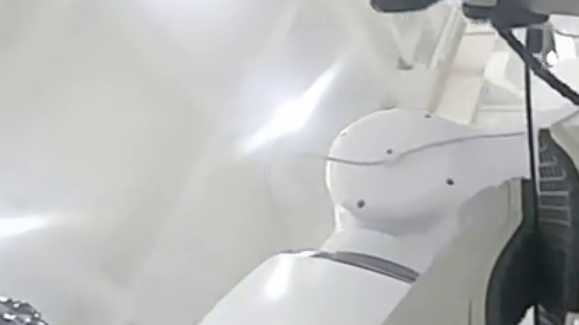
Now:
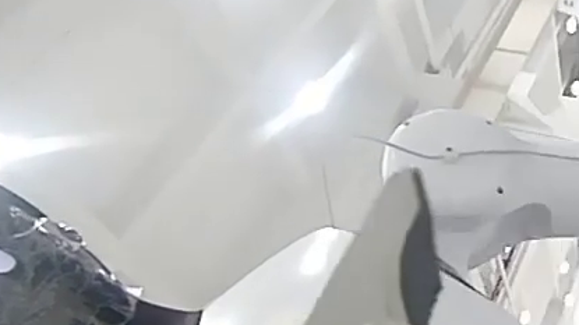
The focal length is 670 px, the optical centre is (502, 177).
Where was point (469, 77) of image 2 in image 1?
[443, 66]
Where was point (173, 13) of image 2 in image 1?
[134, 55]
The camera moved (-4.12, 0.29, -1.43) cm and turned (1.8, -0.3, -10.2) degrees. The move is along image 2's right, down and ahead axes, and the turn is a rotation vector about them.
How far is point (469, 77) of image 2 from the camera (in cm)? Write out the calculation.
In image 1: (443, 66)
Lens distortion: small
With the camera's turn undone = (443, 66) rotated by (-1.8, 0.3, 10.2) degrees = (465, 79)
Parallax in x = 465 - 469 = -4 px, too small to triangulate
Depth ≈ 615.4 cm
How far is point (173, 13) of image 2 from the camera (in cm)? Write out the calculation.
In image 1: (134, 55)
Lens distortion: too large to triangulate
Depth ≈ 393.7 cm
